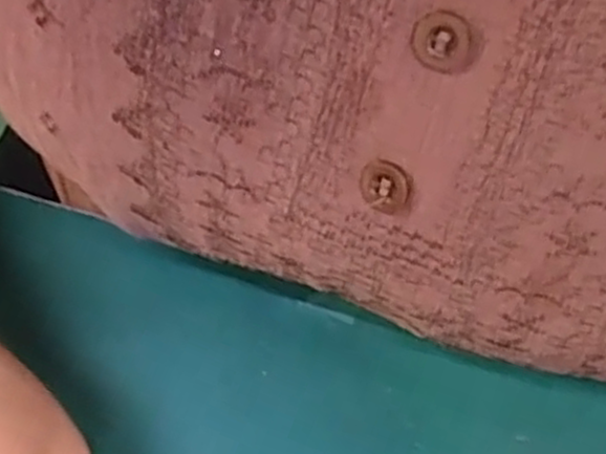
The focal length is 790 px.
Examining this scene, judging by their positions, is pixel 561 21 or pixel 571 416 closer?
pixel 561 21

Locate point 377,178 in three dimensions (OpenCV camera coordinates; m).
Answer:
(0.018, -0.011, 0.191)

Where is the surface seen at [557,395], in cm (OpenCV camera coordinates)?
(8.4, 5.6, 25.2)

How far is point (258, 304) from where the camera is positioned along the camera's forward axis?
0.917 ft

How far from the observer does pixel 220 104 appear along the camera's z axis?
19.4cm

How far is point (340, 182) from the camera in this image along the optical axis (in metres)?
0.196

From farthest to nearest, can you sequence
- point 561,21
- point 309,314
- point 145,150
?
point 309,314 > point 145,150 > point 561,21

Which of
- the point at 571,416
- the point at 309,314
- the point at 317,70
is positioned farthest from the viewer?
the point at 309,314

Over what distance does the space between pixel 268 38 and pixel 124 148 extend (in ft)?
0.180

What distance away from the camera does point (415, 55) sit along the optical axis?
178 millimetres

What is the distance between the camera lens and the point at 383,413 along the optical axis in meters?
0.258

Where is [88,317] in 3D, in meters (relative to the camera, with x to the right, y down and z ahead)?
(-0.075, 0.032, 0.287)

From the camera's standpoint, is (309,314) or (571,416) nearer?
(571,416)

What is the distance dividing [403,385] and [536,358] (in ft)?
0.198

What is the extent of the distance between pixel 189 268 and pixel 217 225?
0.070 metres

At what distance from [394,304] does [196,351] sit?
9.0cm

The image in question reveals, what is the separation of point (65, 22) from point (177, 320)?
0.392 ft

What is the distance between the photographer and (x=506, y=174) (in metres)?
0.177

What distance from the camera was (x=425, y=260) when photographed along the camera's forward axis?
0.646 feet

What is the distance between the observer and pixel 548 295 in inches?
7.50

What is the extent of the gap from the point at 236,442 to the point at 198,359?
3.3 cm

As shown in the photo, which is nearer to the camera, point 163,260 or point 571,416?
point 571,416

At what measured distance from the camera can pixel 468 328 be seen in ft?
0.693
